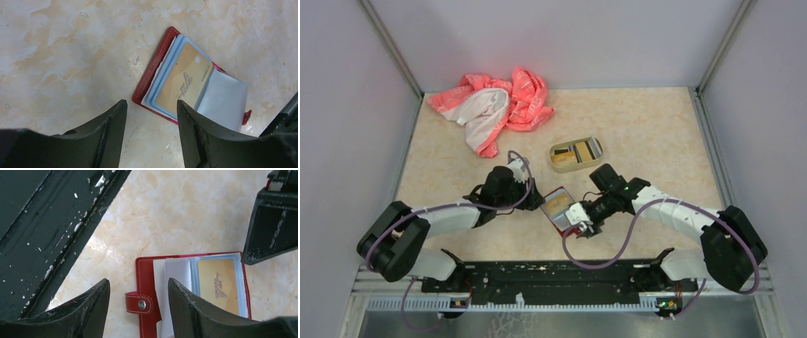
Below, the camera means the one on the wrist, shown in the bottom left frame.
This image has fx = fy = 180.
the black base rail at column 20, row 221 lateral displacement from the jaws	left: 138 mm
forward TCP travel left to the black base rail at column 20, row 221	82 mm
